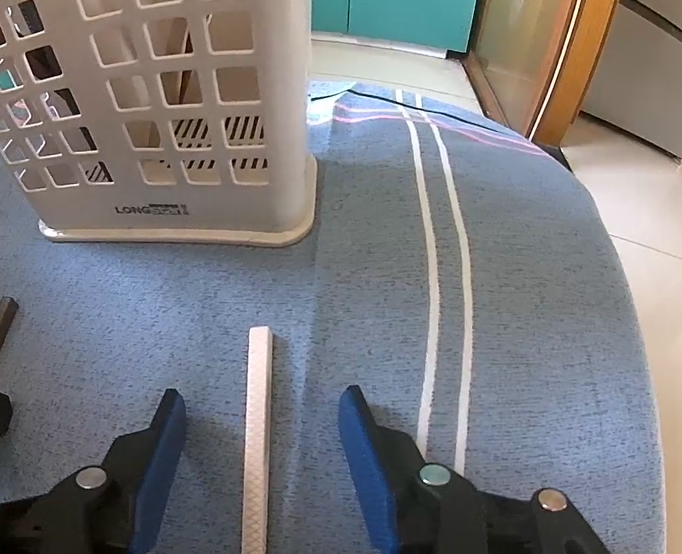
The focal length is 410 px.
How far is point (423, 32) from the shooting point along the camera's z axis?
4.045 feet

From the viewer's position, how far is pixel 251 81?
0.111 m

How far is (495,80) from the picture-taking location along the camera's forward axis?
104.9 cm

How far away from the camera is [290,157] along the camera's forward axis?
0.135 meters

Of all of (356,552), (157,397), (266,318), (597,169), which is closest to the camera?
(356,552)

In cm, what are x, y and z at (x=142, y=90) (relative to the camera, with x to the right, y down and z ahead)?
(-5.9, -6.0, 10.8)

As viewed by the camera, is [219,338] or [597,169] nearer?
[219,338]

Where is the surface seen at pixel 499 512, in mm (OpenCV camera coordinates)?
(34, 46, 68)

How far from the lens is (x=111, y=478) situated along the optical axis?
6.6 centimetres

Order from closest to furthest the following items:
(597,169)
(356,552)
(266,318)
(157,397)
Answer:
(356,552)
(157,397)
(266,318)
(597,169)

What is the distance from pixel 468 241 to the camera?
16.2 cm

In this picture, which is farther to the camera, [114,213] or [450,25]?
[450,25]

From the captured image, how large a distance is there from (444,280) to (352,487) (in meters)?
0.081

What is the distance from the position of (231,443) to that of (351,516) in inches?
1.68

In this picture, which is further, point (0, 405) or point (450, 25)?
point (450, 25)

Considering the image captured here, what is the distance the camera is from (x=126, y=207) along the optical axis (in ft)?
0.488

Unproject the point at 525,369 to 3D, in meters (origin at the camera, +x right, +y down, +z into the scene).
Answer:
(0.066, 0.031, 0.132)

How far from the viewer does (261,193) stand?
0.145 meters

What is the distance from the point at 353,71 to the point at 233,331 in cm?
122.9

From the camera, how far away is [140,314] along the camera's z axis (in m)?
0.139

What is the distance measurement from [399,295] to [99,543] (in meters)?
0.122

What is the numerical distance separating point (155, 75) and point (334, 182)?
0.321ft

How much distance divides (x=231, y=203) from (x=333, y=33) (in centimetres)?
139.0
